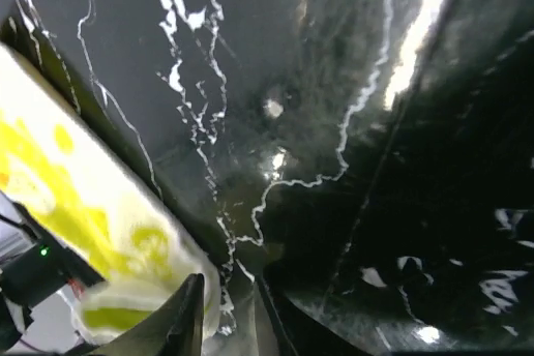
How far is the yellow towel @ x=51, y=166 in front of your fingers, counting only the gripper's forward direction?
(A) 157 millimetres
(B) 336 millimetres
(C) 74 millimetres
(C) 74 millimetres
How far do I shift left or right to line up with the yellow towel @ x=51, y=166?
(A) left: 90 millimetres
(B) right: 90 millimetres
(A) left: 90 millimetres
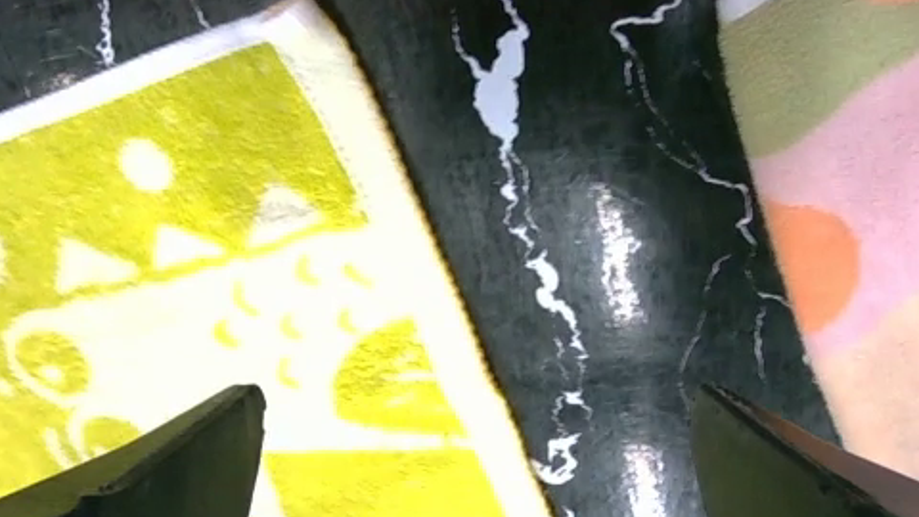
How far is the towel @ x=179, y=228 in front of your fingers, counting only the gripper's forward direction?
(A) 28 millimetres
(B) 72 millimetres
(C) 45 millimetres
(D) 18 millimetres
(B) 72 millimetres
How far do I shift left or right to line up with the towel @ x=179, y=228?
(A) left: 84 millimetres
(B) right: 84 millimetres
(A) left: 84 millimetres
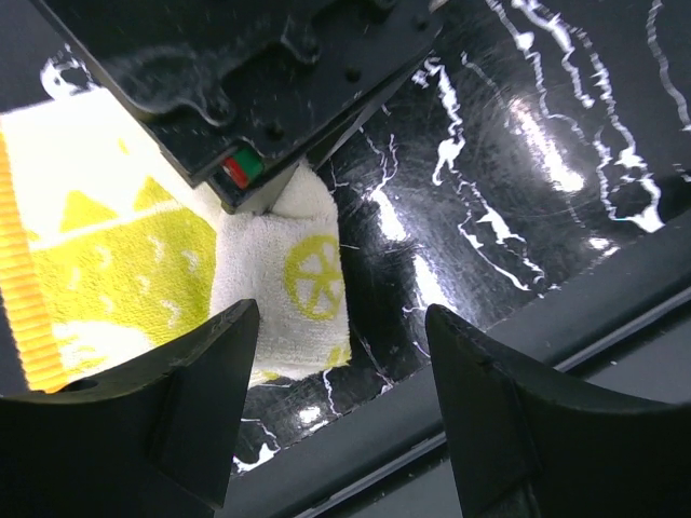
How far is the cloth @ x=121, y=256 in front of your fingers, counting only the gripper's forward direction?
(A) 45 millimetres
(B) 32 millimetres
(B) 32 millimetres
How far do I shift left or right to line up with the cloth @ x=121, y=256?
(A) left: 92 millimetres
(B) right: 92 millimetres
(A) left: 92 millimetres
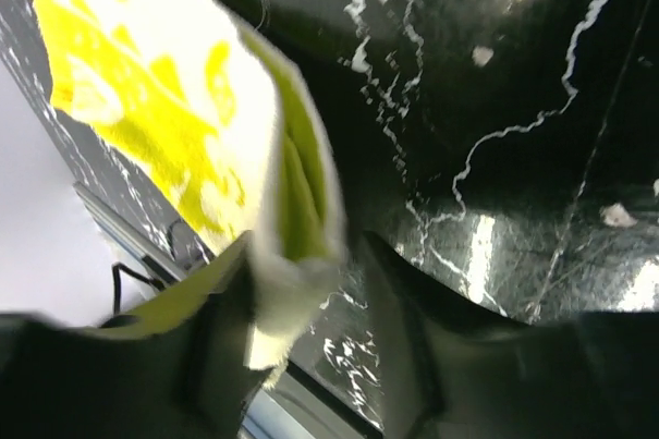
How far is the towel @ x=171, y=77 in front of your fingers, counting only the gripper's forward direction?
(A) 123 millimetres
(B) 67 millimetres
(B) 67 millimetres
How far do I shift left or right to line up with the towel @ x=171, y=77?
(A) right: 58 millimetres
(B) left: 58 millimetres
(B) left: 58 millimetres
